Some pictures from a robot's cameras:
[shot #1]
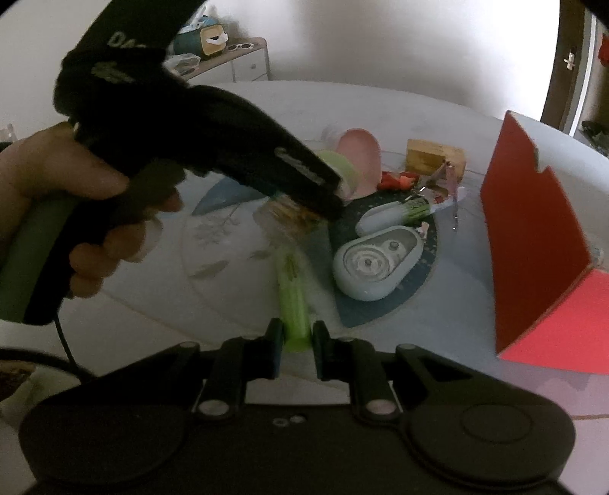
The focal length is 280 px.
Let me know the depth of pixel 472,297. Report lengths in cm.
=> Maybe 19.6 centimetres.
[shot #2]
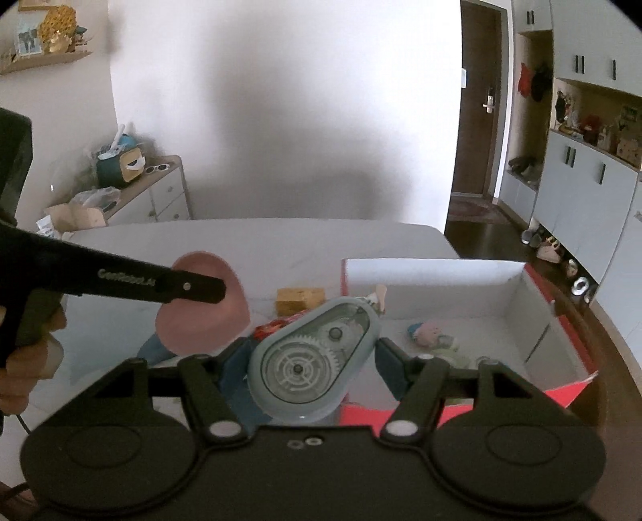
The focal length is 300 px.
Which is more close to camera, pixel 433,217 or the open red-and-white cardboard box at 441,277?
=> The closer one is the open red-and-white cardboard box at 441,277.
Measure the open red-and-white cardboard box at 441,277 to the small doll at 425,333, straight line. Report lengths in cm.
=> About 7.6 centimetres.
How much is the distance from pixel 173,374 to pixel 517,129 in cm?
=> Somewhere around 294.3 centimetres.
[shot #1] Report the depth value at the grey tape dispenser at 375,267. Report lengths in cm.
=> Roughly 20.0 centimetres from the viewpoint.
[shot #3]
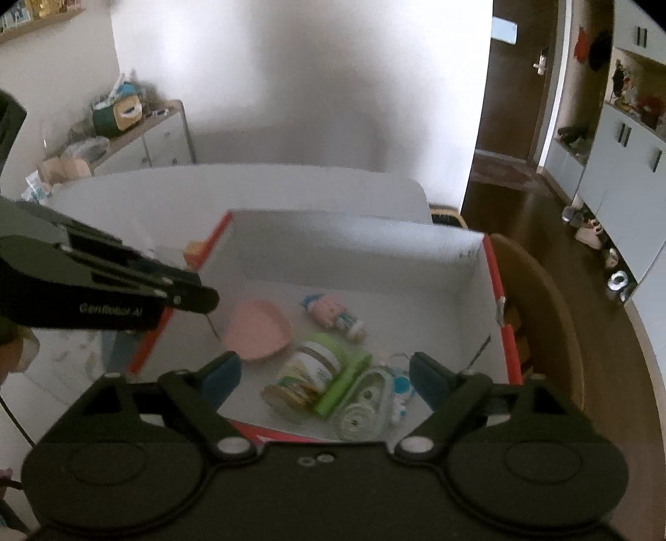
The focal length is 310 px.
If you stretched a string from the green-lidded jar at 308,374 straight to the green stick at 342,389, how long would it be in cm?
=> Straight line: 3.4 centimetres.
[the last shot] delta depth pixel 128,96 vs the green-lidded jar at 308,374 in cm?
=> The gap is 57.6 centimetres.
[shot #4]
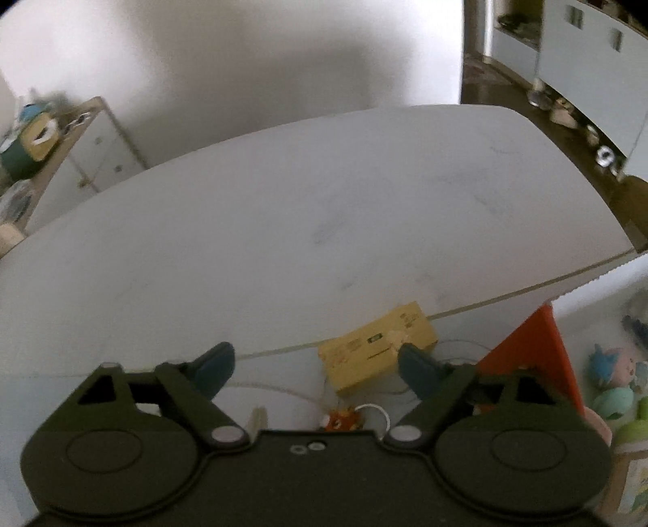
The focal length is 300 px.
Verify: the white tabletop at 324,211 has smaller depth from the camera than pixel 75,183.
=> yes
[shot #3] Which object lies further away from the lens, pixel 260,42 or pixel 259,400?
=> The more distant is pixel 260,42.
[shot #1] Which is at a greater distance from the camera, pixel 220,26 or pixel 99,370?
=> Probably pixel 220,26.
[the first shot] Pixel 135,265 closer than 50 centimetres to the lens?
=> yes
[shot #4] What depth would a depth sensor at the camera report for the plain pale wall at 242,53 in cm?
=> That's 68.6 centimetres.
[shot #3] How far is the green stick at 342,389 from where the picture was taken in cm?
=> It's roughly 25.3 centimetres from the lens.
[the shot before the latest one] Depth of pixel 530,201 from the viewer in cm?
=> 182.6 centimetres, roughly.
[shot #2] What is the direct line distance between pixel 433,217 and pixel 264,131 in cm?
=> About 84.4 centimetres, straight-line.
